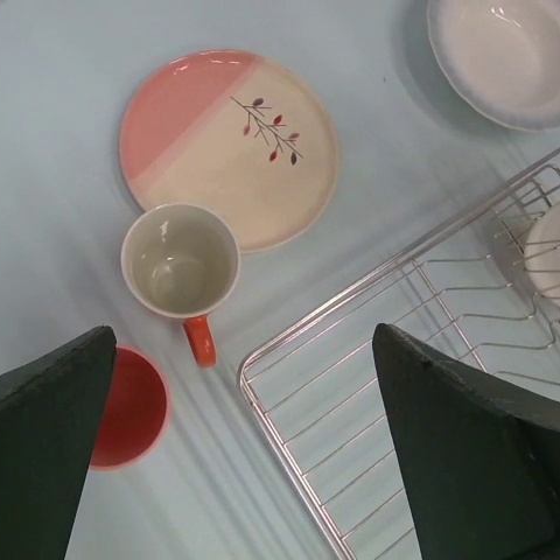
Is the gripper going to be short of the mug at <180, 251> even after moving 0.1 m in the direction it points? Reply YES or NO.
YES.
Determine if the end effector, advanced 0.4 m along its pointing direction, would still be short of the pink-and-cream plate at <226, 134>. Reply YES or NO.
NO.
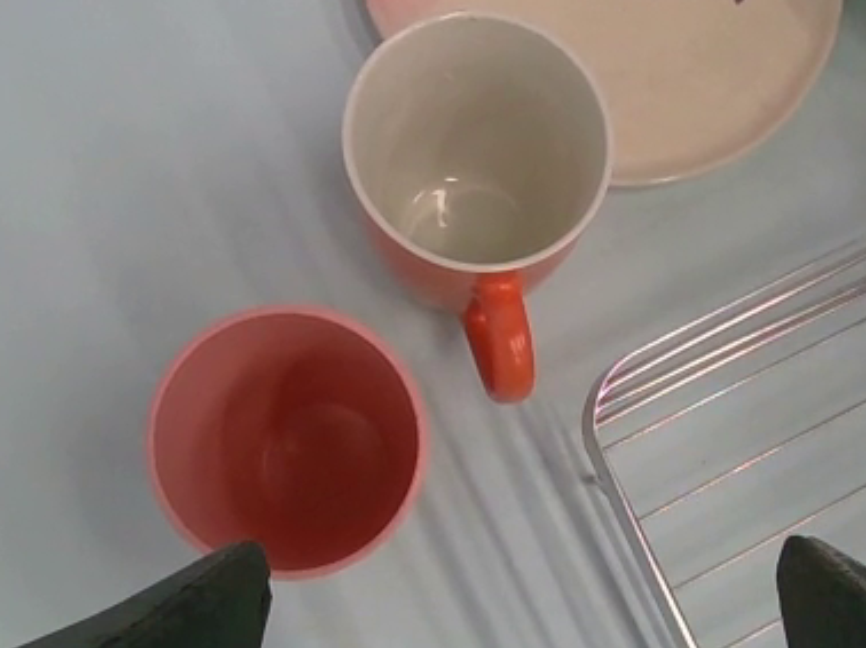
Is the gripper going to be short of the pink-and-cream plate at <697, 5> even after moving 0.4 m in the direction it points? Reply YES or NO.
NO.
Determine if the end effector, advanced 0.44 m along its pointing direction, would still be short of the orange mug at <479, 143>. Reply YES or NO.
NO.
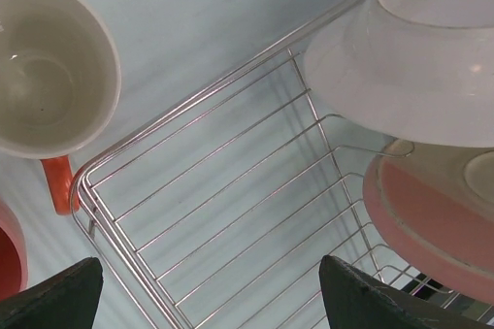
Is the gripper going to be short of the mug at <23, 61> even after moving 0.1 m in the direction it points? Reply YES or NO.
YES.
Determine if the end effector, advanced 0.07 m along its pointing direction, would still be short of the white shallow plate at <420, 64>. Reply YES or NO.
YES.
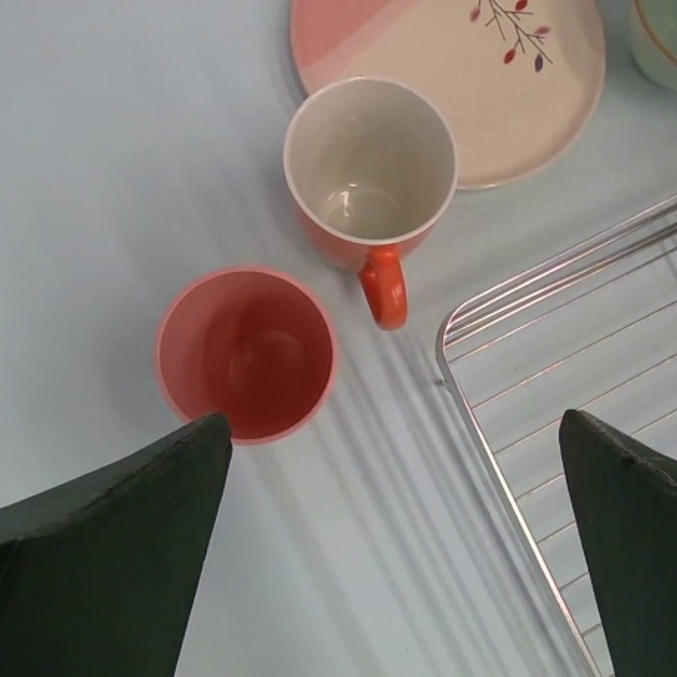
Is the gripper going to be short of the pink-and-cream plate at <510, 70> even after moving 0.52 m in the direction it points? Reply YES or NO.
NO.
Determine if the end effector, advanced 0.4 m along its pointing direction, would still be short of the orange mug at <370, 151>. Reply YES or NO.
NO.
